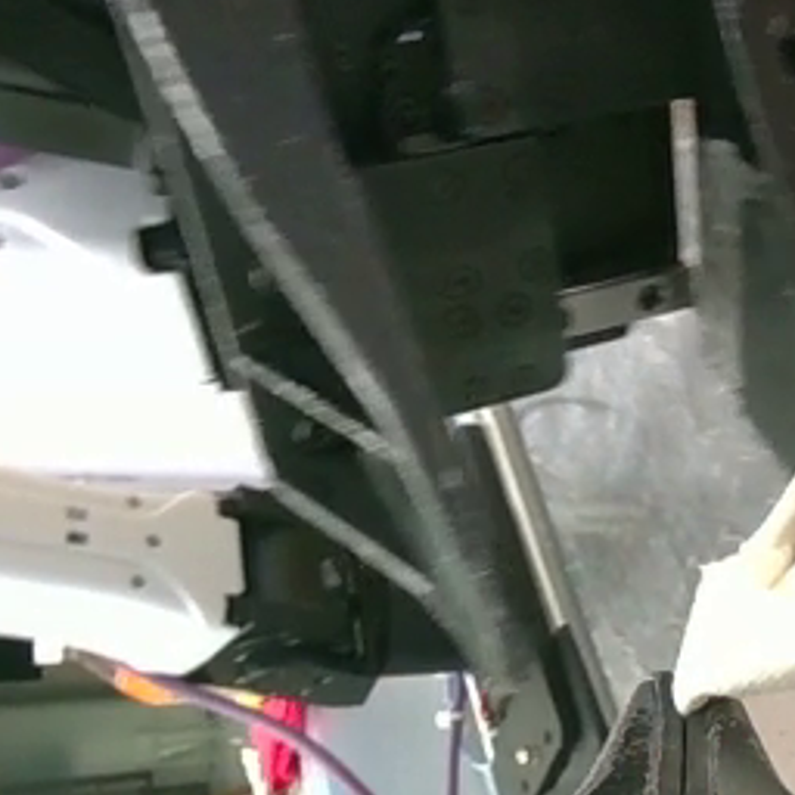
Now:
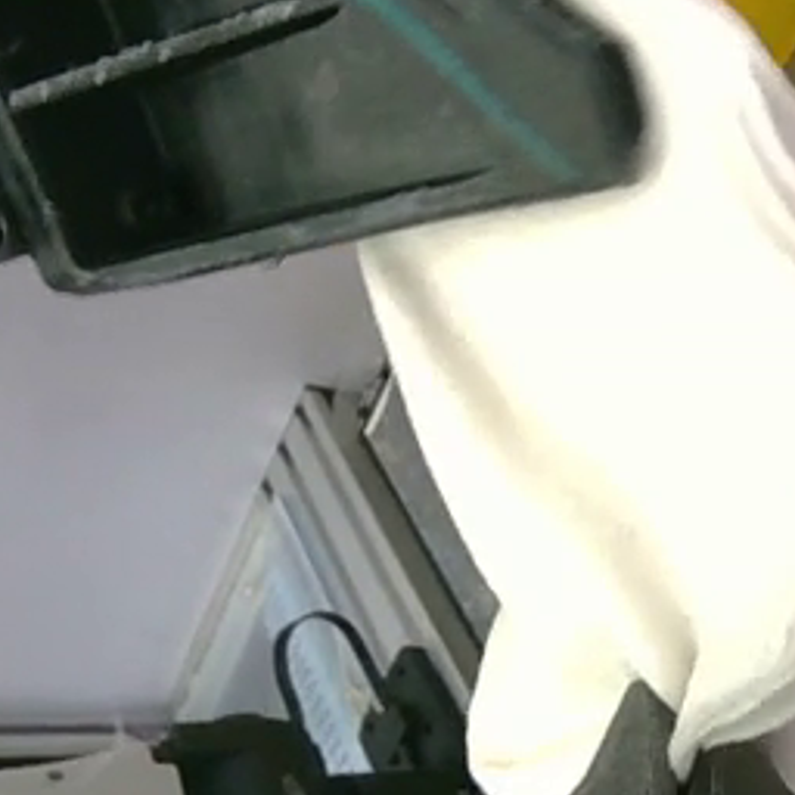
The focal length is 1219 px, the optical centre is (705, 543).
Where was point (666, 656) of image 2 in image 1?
moved
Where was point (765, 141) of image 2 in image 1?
moved
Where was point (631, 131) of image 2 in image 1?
moved
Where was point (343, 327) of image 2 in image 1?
hidden
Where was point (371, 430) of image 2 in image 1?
hidden
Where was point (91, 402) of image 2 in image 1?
hidden
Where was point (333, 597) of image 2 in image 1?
hidden
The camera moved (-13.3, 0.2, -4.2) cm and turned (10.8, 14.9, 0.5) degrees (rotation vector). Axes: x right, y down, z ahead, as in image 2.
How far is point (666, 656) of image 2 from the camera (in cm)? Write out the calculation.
In image 1: it moved, so can't triangulate
Estimated depth ≈ 13.0 cm
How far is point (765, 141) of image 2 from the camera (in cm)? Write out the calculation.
In image 1: it moved, so can't triangulate
Estimated depth ≈ 10.5 cm
